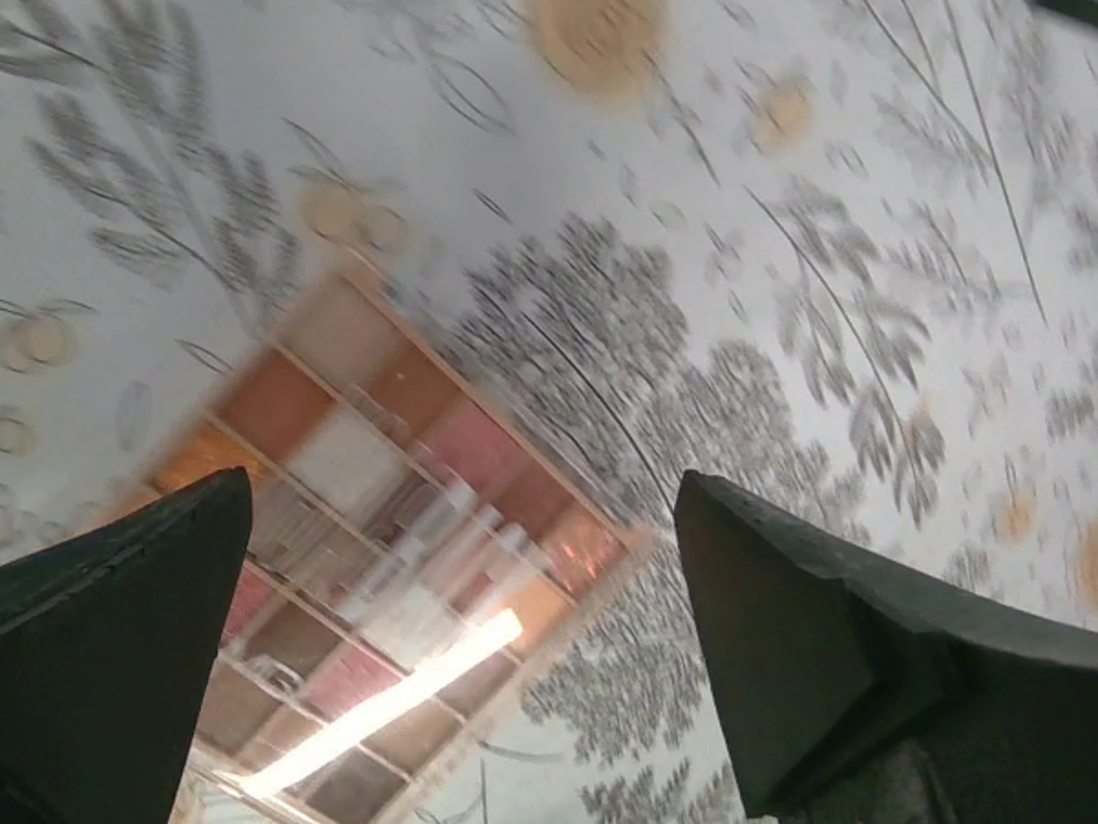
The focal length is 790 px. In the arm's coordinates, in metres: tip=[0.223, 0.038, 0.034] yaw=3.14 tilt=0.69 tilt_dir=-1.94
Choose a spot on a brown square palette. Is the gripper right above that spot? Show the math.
Brown square palette: at (426, 527)
Going straight down, the gripper lands at: (421, 451)
Offset right in the image ≈ 0.001 m
Offset up in the image ≈ -0.018 m
Image right, in the arm's axes = (cos(yaw), sin(yaw)) = (cos(3.14), sin(3.14)) = (-1.000, 0.002)
Image up, in the arm's axes = (-sin(yaw), cos(yaw)) = (-0.002, -1.000)
Move = offset right * image right + offset up * image up = 0.001 * (-1.000, 0.002) + (-0.018) * (-0.002, -1.000) = (-0.001, 0.018) m
Goal = tip + move = (0.223, 0.038) + (-0.001, 0.018) = (0.222, 0.056) m
Length of the move = sqrt((-0.001)^2 + 0.018^2) = 0.018 m
Lined up (within 0.02 m)? 0.018 < 0.02, so yes
